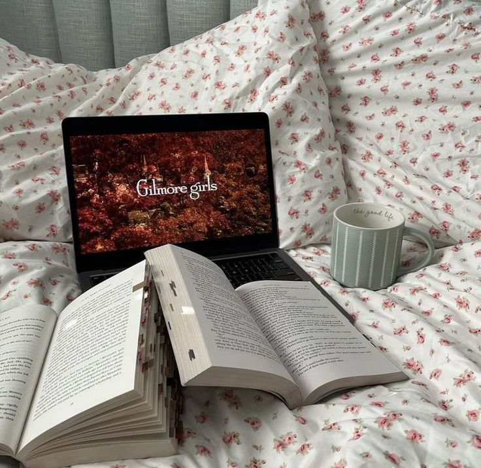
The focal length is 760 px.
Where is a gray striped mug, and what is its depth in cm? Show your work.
Location: (371, 246)
Opposite edges: (332, 247), (432, 244)
Apparent size = √((432 − 332)² + (247 − 244)²) = 100 px
Physical size ≈ 13.1 cm
Distance = focal length × physical size ÷ apparent size = 760 × 13.1 ÷ 100 = 99.6 cm
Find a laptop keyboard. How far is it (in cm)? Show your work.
Location: (243, 270)
Opposite edges: (90, 278), (290, 268)
Apparent size = √((290 − 90)² + (278 − 268)²) = 200 px
Physical size ≈ 27.3 cm
Distance = focal length × physical size ÷ apparent size = 760 × 27.3 ÷ 200 = 103.7 cm
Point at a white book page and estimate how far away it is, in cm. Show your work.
Location: (89, 352)
Opposite edges: (21, 448), (144, 261)
Apparent size = √((144 − 21)² + (448 − 261)²) = 224 px
Physical size ≈ 22.8 cm
Distance = focal length × physical size ÷ apparent size = 760 × 22.8 ÷ 224 = 77.4 cm
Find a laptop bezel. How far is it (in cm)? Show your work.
Location: (153, 128)
Opposite edges: (67, 179), (273, 177)
Apparent size = √((273 − 67)² + (179 − 177)²) = 206 px
Physical size ≈ 28.7 cm
Distance = focal length × physical size ÷ apparent size = 760 × 28.7 ÷ 206 = 105.9 cm
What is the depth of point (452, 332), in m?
0.891
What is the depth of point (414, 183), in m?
1.096
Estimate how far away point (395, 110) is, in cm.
114.5
